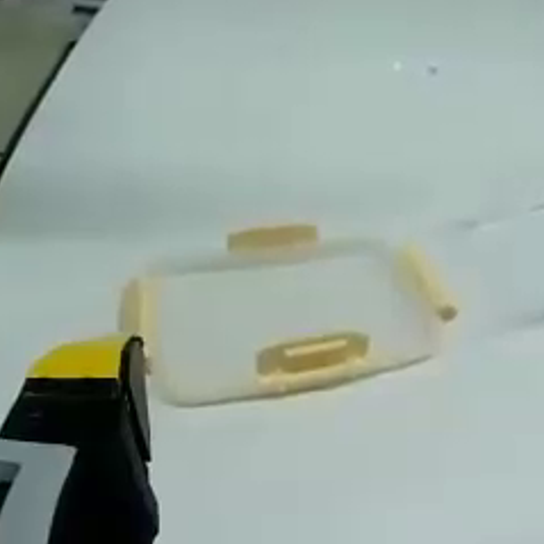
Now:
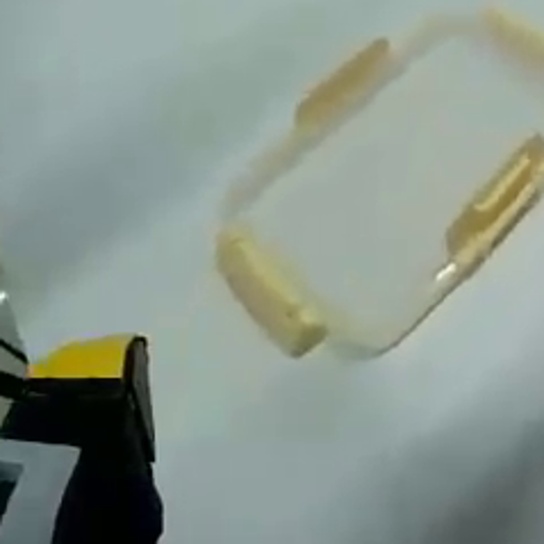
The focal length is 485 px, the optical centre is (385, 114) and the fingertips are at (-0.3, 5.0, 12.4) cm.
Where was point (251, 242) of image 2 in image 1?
[150, 294]
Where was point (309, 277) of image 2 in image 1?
[162, 333]
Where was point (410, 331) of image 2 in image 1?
[210, 404]
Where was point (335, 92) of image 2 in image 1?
[261, 242]
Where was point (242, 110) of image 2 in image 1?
[202, 220]
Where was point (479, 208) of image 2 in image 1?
[287, 352]
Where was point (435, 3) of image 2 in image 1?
[381, 226]
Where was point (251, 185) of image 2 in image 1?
[177, 266]
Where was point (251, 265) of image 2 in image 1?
[139, 304]
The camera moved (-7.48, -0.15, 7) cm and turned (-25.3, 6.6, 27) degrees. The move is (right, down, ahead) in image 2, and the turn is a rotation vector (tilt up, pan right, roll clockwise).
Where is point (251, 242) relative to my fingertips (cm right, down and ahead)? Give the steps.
In image 1: (150, 294)
Lens distortion: too large to triangulate
Depth ≈ 21.3 cm
Right of the camera ≈ -6.2 cm
Down from the camera ≈ 5.9 cm
Offset = (right, down, depth) - fingertips = (-6.2, 5.9, 21.3) - (-0.3, 5.0, 12.4) = (-5.9, 0.9, 8.9) cm
Between the fingers? no
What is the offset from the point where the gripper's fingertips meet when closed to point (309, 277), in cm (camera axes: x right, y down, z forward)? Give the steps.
In image 1: (162, 333)
Lens distortion: too large to triangulate
Depth ≈ 20.3 cm
Right of the camera ≈ -3.3 cm
Down from the camera ≈ 7.2 cm
Offset = (right, down, depth) - fingertips = (-3.3, 7.2, 20.3) - (-0.3, 5.0, 12.4) = (-3.0, 2.2, 7.9) cm
Between the fingers? no
